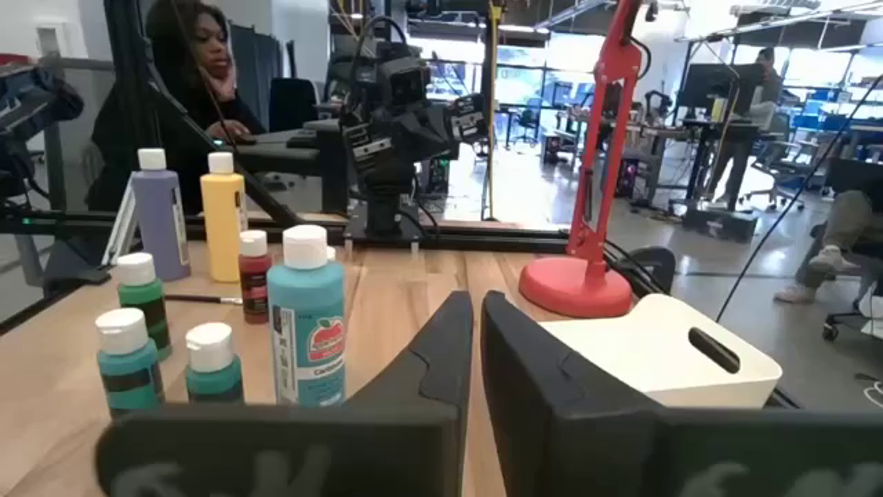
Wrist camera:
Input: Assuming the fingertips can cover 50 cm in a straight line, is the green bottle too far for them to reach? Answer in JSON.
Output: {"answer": false}
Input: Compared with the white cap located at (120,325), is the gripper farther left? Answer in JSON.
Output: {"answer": false}
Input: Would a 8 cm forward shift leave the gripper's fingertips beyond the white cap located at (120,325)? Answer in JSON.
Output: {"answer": false}
